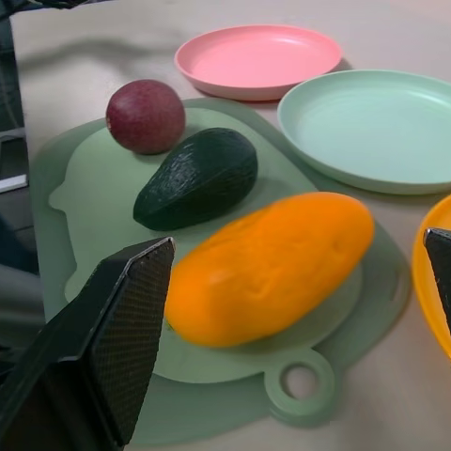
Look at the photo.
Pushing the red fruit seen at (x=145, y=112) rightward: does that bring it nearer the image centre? yes
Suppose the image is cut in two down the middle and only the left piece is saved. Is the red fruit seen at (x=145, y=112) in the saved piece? yes
